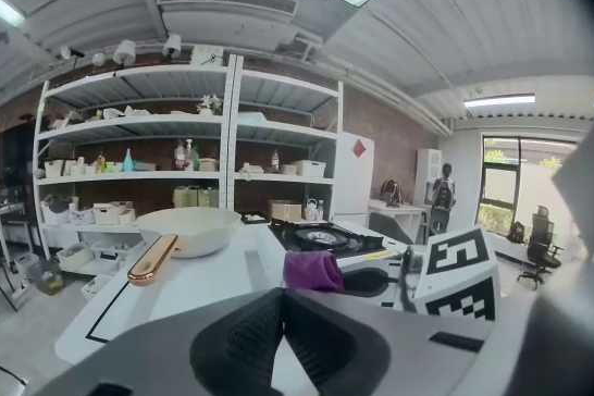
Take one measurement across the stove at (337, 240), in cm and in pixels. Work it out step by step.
Real span ≈ 25.9 cm
Edge pixels: (272, 232), (384, 247)
Span in the image = √((384 − 272)² + (247 − 232)²) = 113 px
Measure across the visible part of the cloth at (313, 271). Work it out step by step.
Real span ≈ 6.9 cm
Edge pixels: (284, 271), (339, 271)
Span in the image = 339 − 284 = 55 px
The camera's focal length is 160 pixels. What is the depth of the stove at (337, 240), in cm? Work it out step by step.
Depth = focal length × real span ÷ span in the image = 160 × 25.9 ÷ 113 = 36.7 cm
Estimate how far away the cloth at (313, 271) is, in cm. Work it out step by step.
Depth = focal length × real span ÷ span in the image = 160 × 6.9 ÷ 55 = 20.1 cm
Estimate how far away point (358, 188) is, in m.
1.680
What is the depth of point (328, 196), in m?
1.605
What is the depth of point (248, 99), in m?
1.606
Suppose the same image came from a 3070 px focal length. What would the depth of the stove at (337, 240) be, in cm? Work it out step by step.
Depth = focal length × real span ÷ span in the image = 3070 × 25.9 ÷ 113 = 703.7 cm
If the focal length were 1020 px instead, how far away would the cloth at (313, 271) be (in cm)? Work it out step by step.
Depth = focal length × real span ÷ span in the image = 1020 × 6.9 ÷ 55 = 128.0 cm
